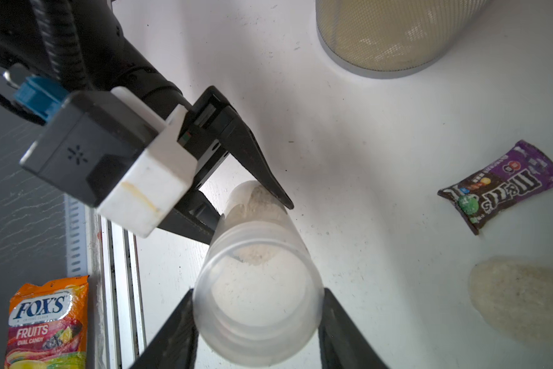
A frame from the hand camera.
Robot, how far are your fingertips from the purple packet?

~32.4 cm

